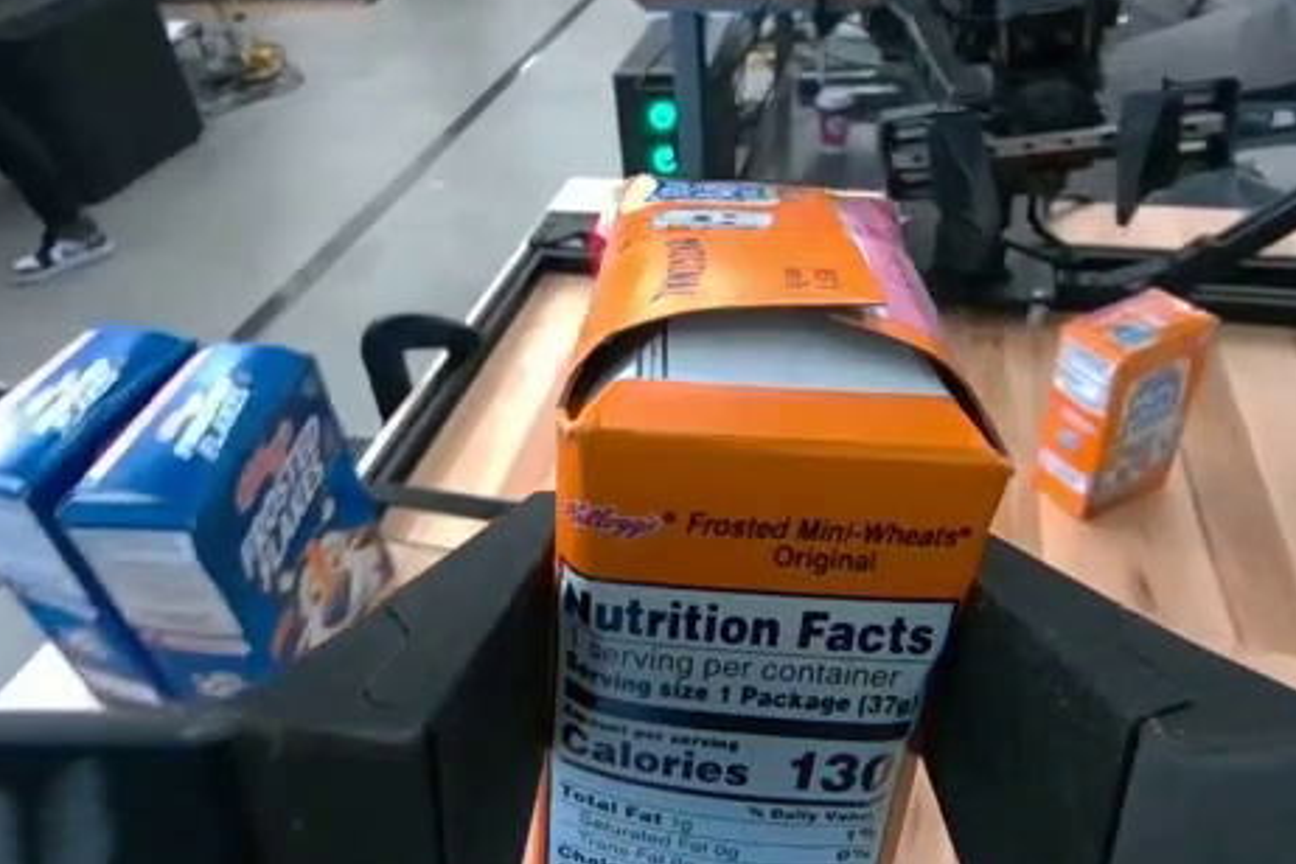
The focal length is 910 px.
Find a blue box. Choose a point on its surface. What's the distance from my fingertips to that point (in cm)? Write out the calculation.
Where the fingertips would meet: pixel (735, 537), depth ≈ 11.0 cm
Blue box: pixel (217, 511), depth ≈ 23.8 cm
Forward = object depth - fingertip depth = 23.8 - 11.0 = 12.8 cm
Right of the fingertips ≈ -12.4 cm
Down from the fingertips ≈ 1.6 cm
Distance = √(forward² + right² + down²) = √(12.8² + (-12.4)² + 1.6²) = 17.9 cm
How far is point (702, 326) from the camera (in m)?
0.086
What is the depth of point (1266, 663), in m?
0.462
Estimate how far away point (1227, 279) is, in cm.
70.8
